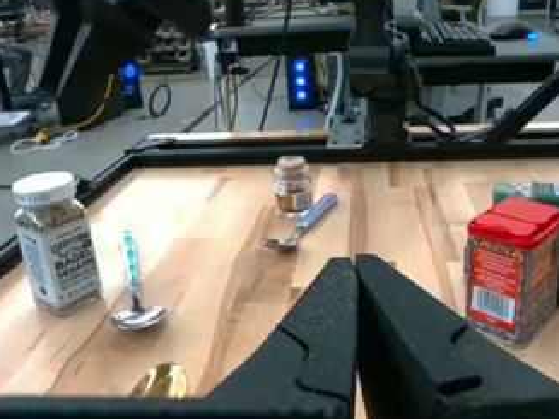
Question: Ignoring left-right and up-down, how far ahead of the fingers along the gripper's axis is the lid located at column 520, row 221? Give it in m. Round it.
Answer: I'd say 0.24 meters.

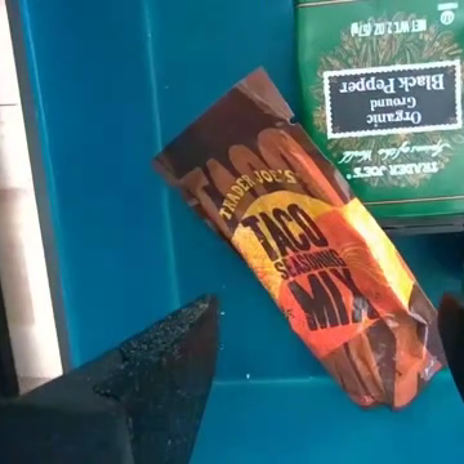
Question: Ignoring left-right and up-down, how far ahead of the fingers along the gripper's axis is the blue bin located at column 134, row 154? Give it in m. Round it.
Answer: I'd say 0.07 meters.

